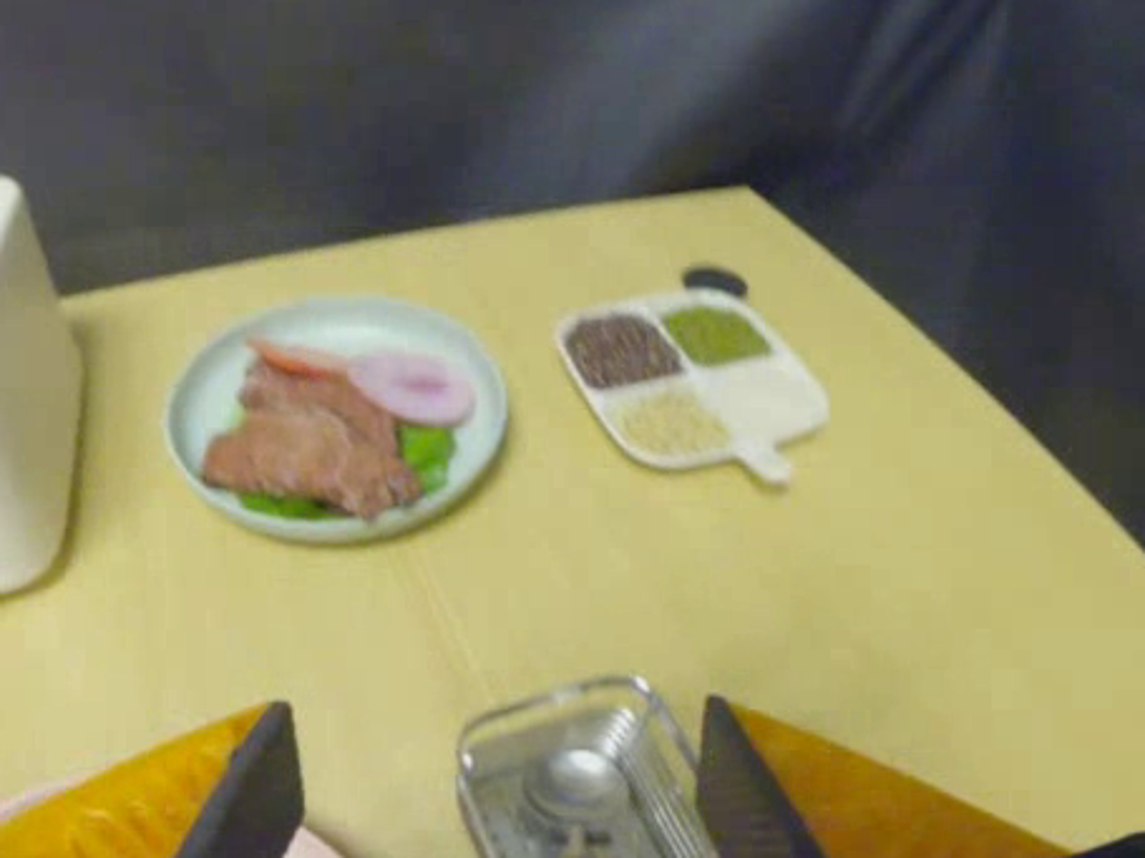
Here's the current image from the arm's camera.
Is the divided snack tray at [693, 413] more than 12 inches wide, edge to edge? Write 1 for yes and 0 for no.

0

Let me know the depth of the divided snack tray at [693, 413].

19.8 inches

